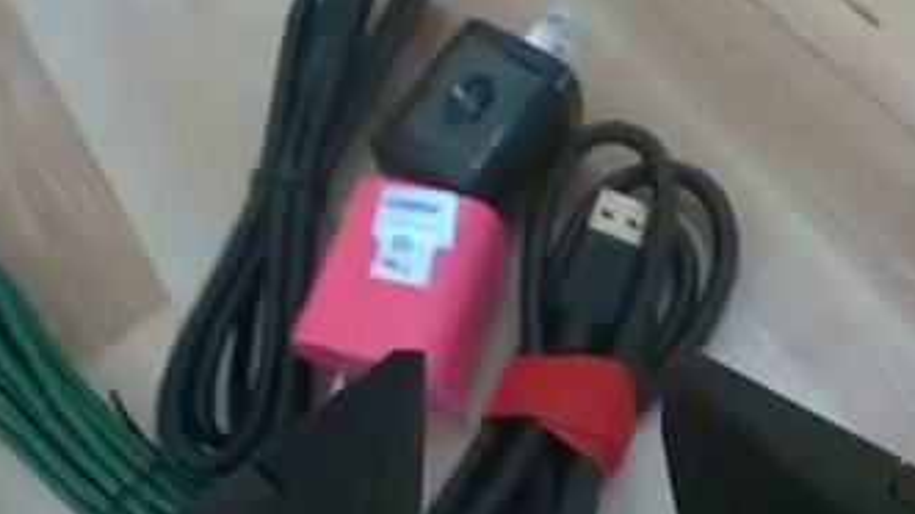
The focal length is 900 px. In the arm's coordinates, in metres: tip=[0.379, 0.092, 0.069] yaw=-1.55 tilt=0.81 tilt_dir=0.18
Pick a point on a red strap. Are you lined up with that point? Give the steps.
Red strap: pixel (576, 391)
Going straight down, the gripper lands at: (576, 470)
Gap right in the image ≈ 0.001 m
Gap up in the image ≈ 0.014 m
Image right, in the arm's axes = (cos(yaw), sin(yaw)) = (cos(-1.55), sin(-1.55)) = (0.021, -1.000)
Image up, in the arm's axes = (-sin(yaw), cos(yaw)) = (1.000, 0.021)
Move = gap right × image right + gap up × image up = 0.001 × (0.021, -1.000) + 0.014 × (1.000, 0.021) = (0.014, -0.001) m
Target = tip + move = (0.379, 0.092) + (0.014, -0.001) = (0.393, 0.091) m
Distance to move = √(0.014² + (-0.001)²) = 0.014 m
Lined up (within 0.02 m)? 0.014 < 0.02, so yes
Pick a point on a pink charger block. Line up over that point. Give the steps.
Pink charger block: pixel (399, 291)
Going straight down, the gripper lands at: (576, 470)
Gap right in the image ≈ -0.032 m
Gap up in the image ≈ 0.033 m
Image right, in the arm's axes = (cos(yaw), sin(yaw)) = (cos(-1.55), sin(-1.55)) = (0.021, -1.000)
Image up, in the arm's axes = (-sin(yaw), cos(yaw)) = (1.000, 0.021)
Move = gap right × image right + gap up × image up = -0.032 × (0.021, -1.000) + 0.033 × (1.000, 0.021) = (0.032, 0.033) m
Target = tip + move = (0.379, 0.092) + (0.032, 0.033) = (0.411, 0.125) m
Distance to move = √(0.032² + 0.033²) = 0.046 m
Lined up before moving (within 0.02 m)? 0.046 ≥ 0.02, so no
